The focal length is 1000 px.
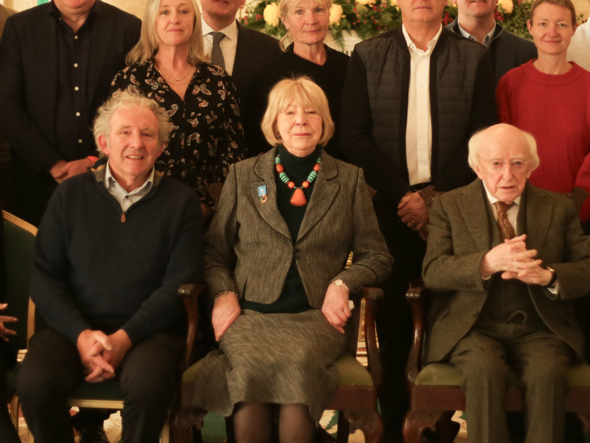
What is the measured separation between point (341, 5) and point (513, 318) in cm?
447

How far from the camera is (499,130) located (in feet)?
10.9

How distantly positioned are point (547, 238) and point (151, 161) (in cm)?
139

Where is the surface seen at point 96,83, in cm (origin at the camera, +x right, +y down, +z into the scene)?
(-81, -56, 412)

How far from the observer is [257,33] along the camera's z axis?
451 centimetres

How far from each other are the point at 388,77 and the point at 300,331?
1.13 metres

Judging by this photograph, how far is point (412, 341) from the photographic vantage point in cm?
389

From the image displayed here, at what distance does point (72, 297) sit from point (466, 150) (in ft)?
5.05

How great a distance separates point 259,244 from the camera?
349 cm

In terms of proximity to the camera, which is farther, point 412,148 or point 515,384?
point 412,148

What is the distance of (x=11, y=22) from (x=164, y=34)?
29.8 inches

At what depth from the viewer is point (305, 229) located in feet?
11.3

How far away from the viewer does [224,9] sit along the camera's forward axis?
438 centimetres

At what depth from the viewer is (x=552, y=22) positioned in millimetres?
3788

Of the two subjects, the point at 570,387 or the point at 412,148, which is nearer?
the point at 570,387

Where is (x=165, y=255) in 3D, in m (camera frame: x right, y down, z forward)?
(-0.44, 0.12, 3.48)

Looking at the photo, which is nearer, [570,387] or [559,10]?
[570,387]

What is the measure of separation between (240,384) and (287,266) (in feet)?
1.53

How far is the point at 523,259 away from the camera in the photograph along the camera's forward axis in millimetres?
3181

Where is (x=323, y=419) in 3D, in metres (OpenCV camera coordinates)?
(0.13, 0.89, 4.54)

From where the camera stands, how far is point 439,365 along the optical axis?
129 inches
